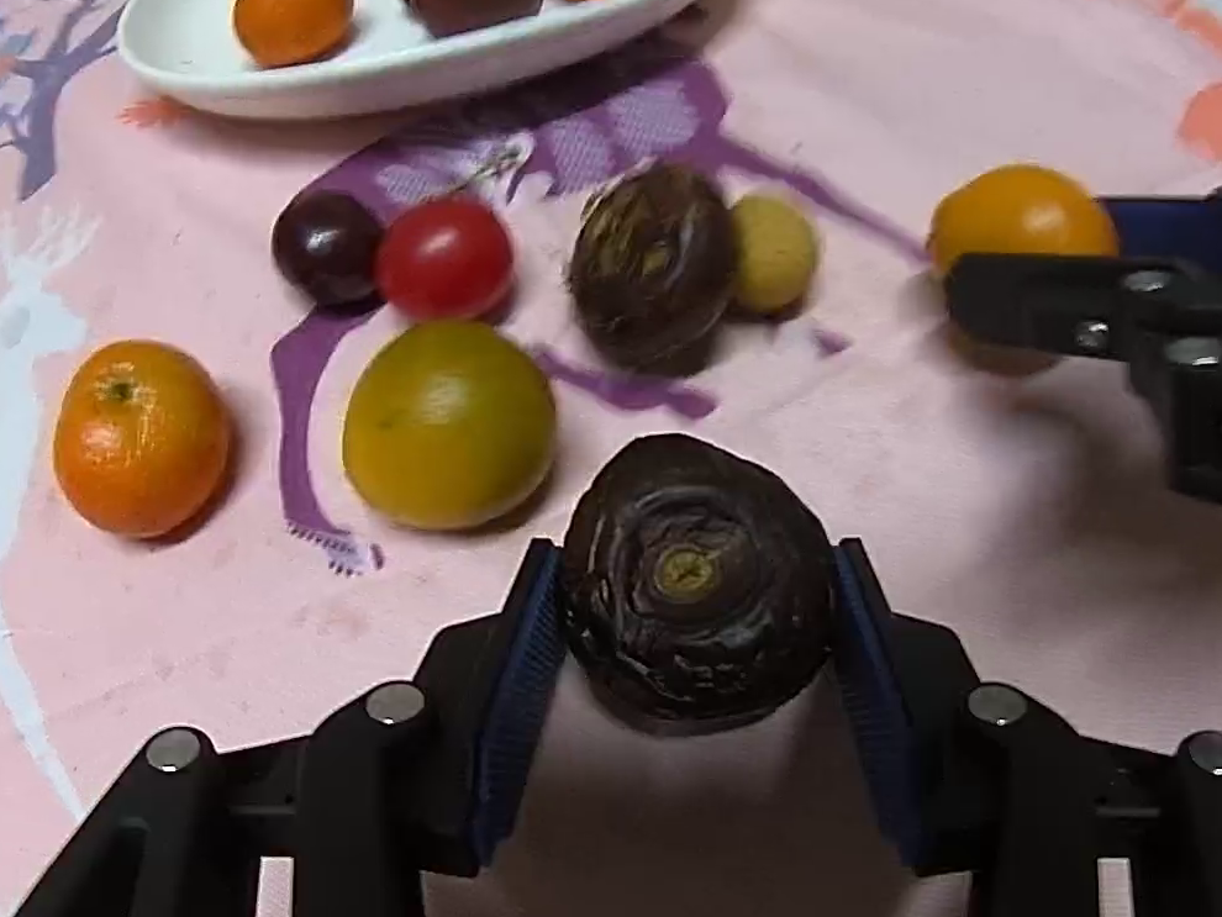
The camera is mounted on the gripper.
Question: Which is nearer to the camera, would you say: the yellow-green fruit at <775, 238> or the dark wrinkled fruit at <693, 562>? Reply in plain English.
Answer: Comparing the yellow-green fruit at <775, 238> and the dark wrinkled fruit at <693, 562>, the smaller distance from the camera belongs to the dark wrinkled fruit.

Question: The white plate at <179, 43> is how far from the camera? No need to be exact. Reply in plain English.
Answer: Relative to the camera, the white plate at <179, 43> sits at a depth of 9 in.

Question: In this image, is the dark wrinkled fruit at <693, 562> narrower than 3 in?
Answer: yes

